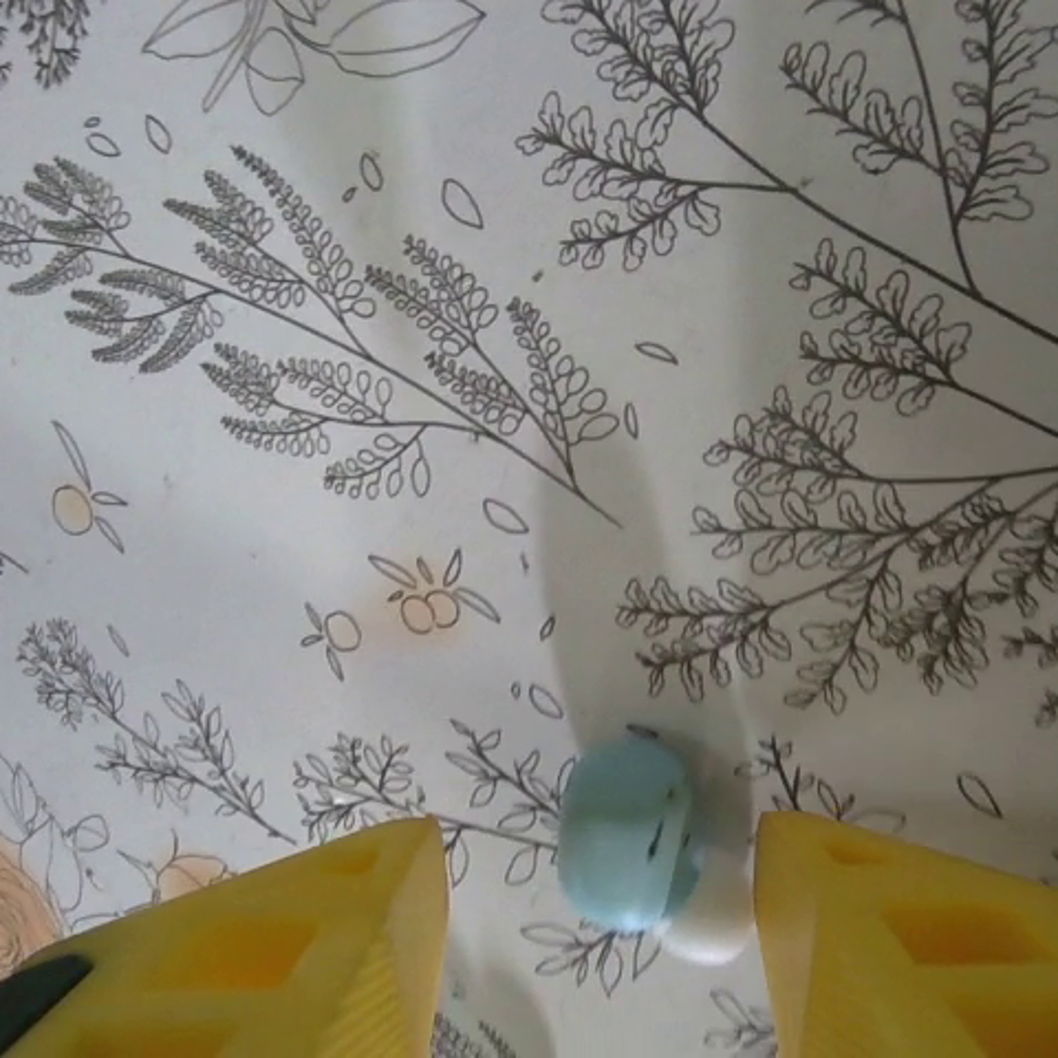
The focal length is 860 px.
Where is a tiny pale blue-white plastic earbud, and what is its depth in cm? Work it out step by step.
Position in the image: (631, 849)
Edge pixels: (629, 739), (629, 931)
Apparent size = 931 - 739 = 192 px
Actual size ≈ 2.1 cm
Depth = focal length * actual size / apparent size = 860 * 2.1 / 192 = 9.4 cm
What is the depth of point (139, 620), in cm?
13.2
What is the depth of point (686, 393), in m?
0.09
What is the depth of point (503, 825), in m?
0.11
